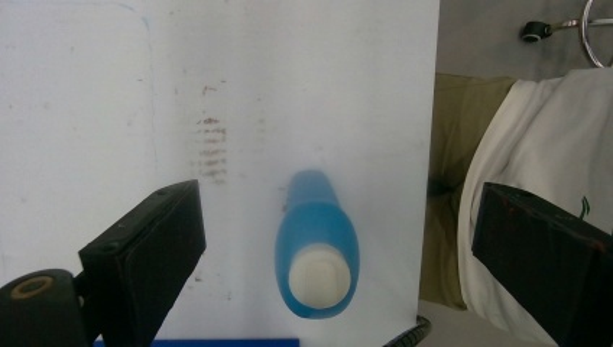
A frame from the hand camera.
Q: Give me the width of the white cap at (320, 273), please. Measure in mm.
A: 32 mm.
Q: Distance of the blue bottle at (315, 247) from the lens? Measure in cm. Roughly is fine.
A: 16 cm.
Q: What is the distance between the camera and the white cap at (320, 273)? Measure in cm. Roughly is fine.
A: 16 cm.
